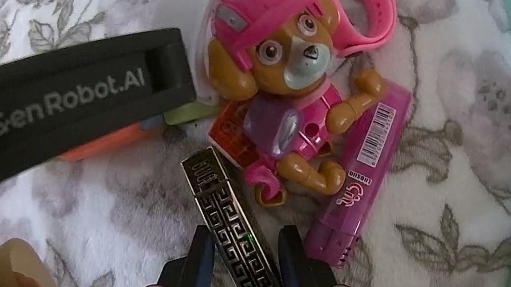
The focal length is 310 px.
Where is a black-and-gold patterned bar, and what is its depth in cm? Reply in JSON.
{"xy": [238, 246], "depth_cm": 11.3}
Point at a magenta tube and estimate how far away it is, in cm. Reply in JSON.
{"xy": [359, 170], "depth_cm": 11.5}
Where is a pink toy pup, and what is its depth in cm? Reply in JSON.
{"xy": [283, 70], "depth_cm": 8.9}
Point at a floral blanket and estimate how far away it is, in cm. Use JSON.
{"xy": [85, 210], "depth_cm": 15.2}
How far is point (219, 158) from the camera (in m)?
0.124
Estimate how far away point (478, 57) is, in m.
0.120
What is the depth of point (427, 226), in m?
0.113
